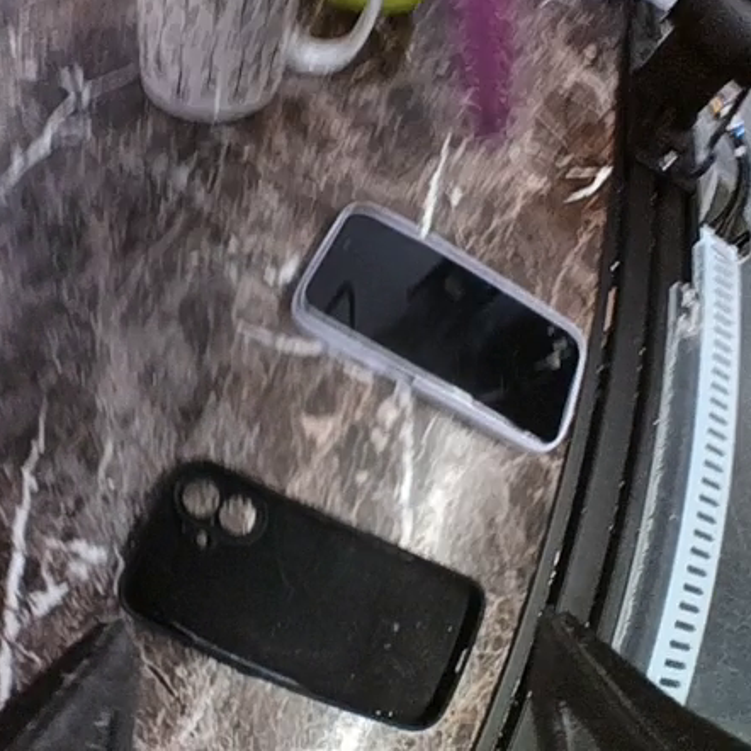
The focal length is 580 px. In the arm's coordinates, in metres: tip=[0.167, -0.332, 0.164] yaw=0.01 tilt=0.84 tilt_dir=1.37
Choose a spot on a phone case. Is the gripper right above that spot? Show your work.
Phone case: pixel (315, 607)
Spot straight below the gripper: (257, 611)
Error right in the picture ~ 0.025 m
Error up in the picture ~ 0.002 m
Picture right, in the arm's axes = (cos(yaw), sin(yaw)) = (cos(0.01), sin(0.01)) = (1.000, 0.010)
Picture up, in the arm's axes = (-sin(yaw), cos(yaw)) = (-0.010, 1.000)
Move = error right * picture right + error up * picture up = 0.025 * (1.000, 0.010) + 0.002 * (-0.010, 1.000) = (0.025, 0.002) m
Goal = tip + move = (0.167, -0.332) + (0.025, 0.002) = (0.192, -0.330) m
Length of the move = sqrt(0.025**2 + 0.002**2) = 0.025 m
Lined up (within 0.02 m)? 0.025 >= 0.02, so no
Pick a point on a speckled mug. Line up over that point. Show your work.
Speckled mug: pixel (221, 38)
Spot straight below the gripper: (257, 611)
Error right in the picture ~ -0.031 m
Error up in the picture ~ 0.251 m
Picture right, in the arm's axes = (cos(yaw), sin(yaw)) = (cos(0.01), sin(0.01)) = (1.000, 0.010)
Picture up, in the arm's axes = (-sin(yaw), cos(yaw)) = (-0.010, 1.000)
Move = error right * picture right + error up * picture up = -0.031 * (1.000, 0.010) + 0.251 * (-0.010, 1.000) = (-0.034, 0.251) m
Goal = tip + move = (0.167, -0.332) + (-0.034, 0.251) = (0.133, -0.081) m
Length of the move = sqrt((-0.034)**2 + 0.251**2) = 0.253 m
Lined up before the move (within 0.02 m)? 0.253 >= 0.02, so no
